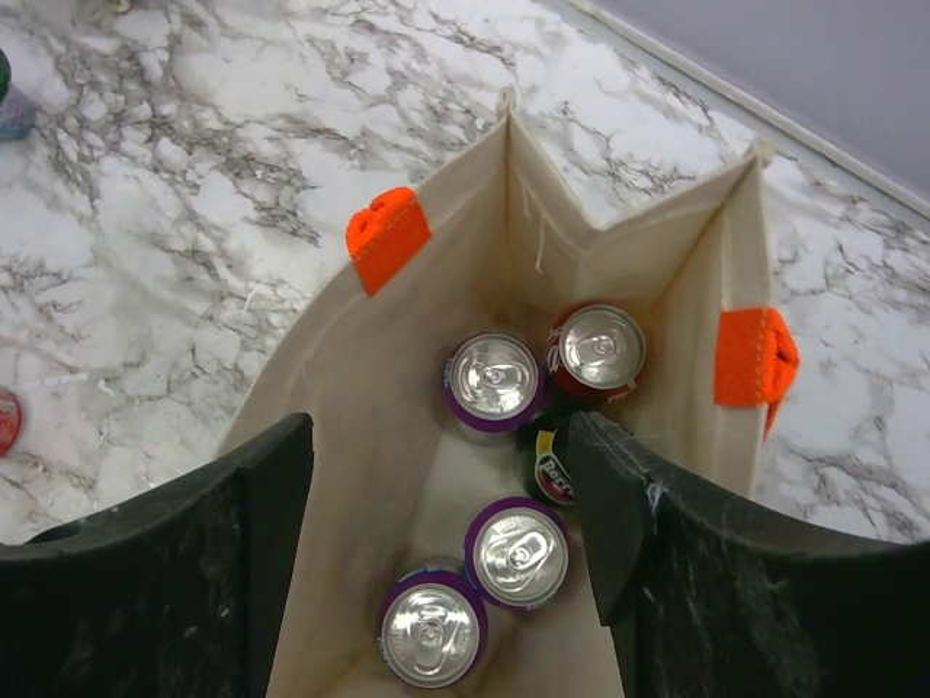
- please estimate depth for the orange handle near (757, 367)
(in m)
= 0.208
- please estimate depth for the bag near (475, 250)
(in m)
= 0.321
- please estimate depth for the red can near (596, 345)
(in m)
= 0.356
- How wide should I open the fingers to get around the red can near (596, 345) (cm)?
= 6.0
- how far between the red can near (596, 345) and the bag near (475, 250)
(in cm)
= 9.8
